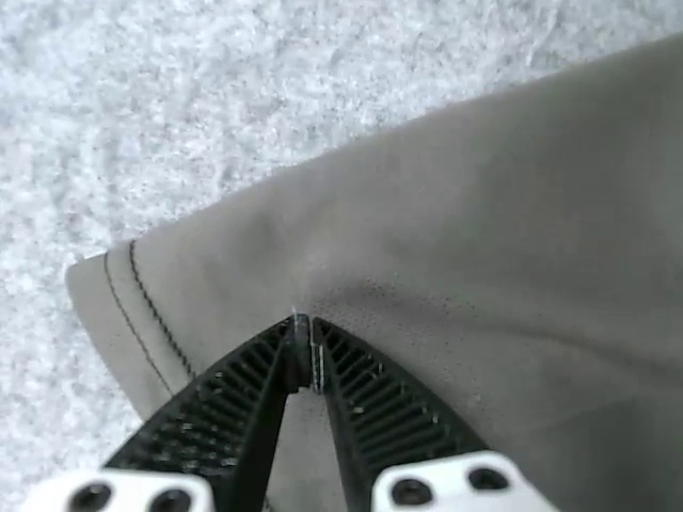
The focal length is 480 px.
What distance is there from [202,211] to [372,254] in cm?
4.8

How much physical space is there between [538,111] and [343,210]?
0.180 ft

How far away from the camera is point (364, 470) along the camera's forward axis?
79mm

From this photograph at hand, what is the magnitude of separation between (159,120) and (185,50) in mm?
20

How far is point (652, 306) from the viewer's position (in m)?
0.121

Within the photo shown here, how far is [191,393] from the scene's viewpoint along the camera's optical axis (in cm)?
9.6

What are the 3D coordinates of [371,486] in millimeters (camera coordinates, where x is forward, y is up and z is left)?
(75, -37, -7)

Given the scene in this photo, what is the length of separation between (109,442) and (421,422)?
0.312 ft

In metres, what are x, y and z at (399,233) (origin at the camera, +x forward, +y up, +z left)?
(0.127, 0.005, -0.019)

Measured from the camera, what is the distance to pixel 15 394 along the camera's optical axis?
13.9cm

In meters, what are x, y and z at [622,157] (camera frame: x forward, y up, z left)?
(0.122, 0.023, -0.074)

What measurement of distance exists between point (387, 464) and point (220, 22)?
11.6 centimetres

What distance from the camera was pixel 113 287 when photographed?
13.1 cm

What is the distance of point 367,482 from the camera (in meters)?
0.076

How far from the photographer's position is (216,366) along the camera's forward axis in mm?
104

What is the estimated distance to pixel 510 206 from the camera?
125mm

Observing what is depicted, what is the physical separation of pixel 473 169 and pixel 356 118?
1.31 inches

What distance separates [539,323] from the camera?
0.409 ft
